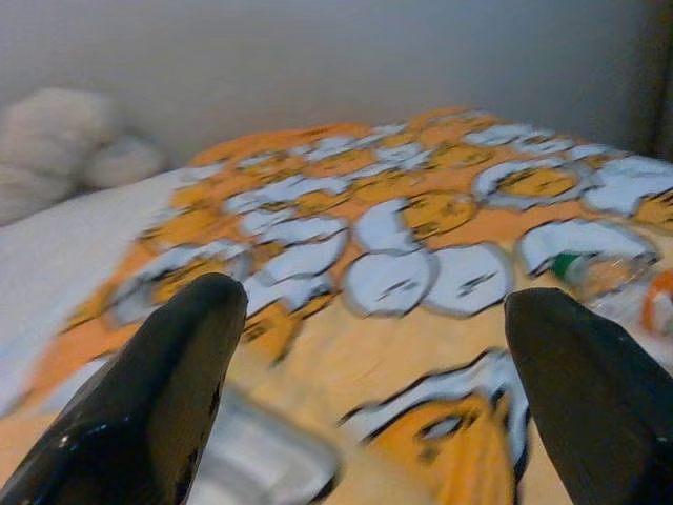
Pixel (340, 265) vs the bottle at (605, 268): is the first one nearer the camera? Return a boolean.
false
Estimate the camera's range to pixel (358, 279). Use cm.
47.4
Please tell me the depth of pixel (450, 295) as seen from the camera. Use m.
0.412
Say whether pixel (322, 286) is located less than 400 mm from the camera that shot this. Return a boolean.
false
